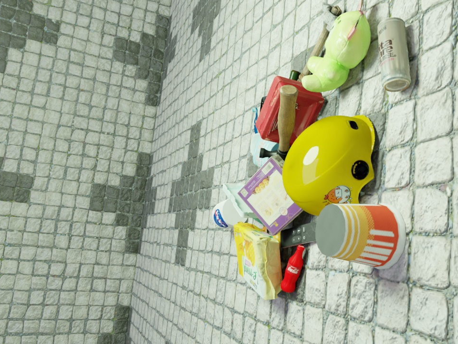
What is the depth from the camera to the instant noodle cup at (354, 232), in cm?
80.5
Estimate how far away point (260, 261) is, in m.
1.14
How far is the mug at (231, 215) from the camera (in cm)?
141.2
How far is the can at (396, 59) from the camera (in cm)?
84.1
